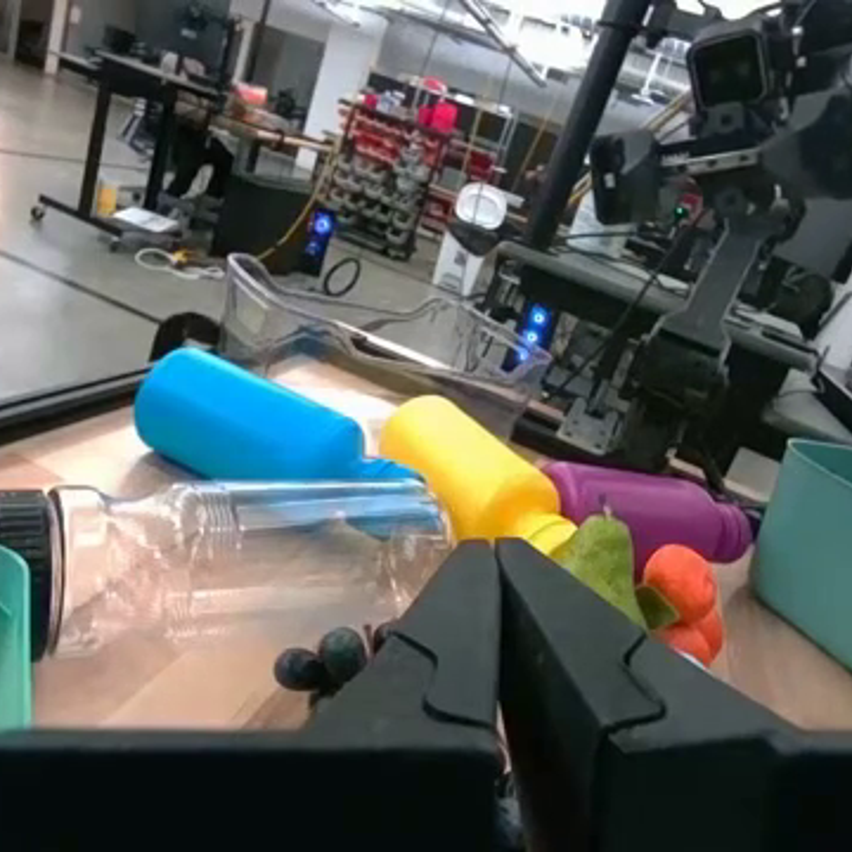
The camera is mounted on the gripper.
**Which direction, right or left, gets the yellow bottle seen at (495, 493) over to the black lid seen at (10, 521)?**
left

**which way does the black lid seen at (10, 521) need to move to get to the blue bottle seen at (233, 427)? left or right?**
right

**Against the blue bottle seen at (233, 427) as a reference, what is the depth of the black lid seen at (10, 521) relative to the camera? Answer farther or closer.**
closer

**Suppose the gripper extends 0.5 m forward. Do the fingertips end up beyond the point level with the yellow bottle seen at (495, 493)?**
yes

